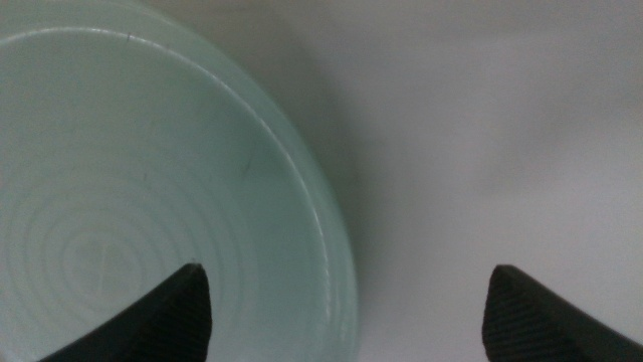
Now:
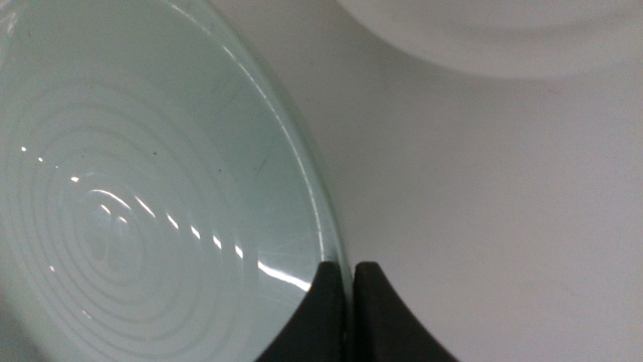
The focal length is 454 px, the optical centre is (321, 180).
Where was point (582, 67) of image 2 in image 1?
out of view
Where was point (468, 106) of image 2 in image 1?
out of view
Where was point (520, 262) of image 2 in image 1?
out of view
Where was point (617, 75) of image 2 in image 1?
out of view
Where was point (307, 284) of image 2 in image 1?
on the gripper
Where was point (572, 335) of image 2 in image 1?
out of view
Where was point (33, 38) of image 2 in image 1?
out of view
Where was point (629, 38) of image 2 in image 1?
out of view
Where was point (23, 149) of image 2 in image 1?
out of view
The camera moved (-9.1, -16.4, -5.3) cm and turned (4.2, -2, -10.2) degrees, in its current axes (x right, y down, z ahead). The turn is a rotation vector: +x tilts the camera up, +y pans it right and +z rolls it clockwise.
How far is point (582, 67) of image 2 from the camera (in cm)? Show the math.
In image 1: out of view, so can't triangulate
Depth by eye: about 17.8 cm
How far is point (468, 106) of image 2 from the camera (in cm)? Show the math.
In image 1: out of view, so can't triangulate
Depth by eye: about 18.8 cm
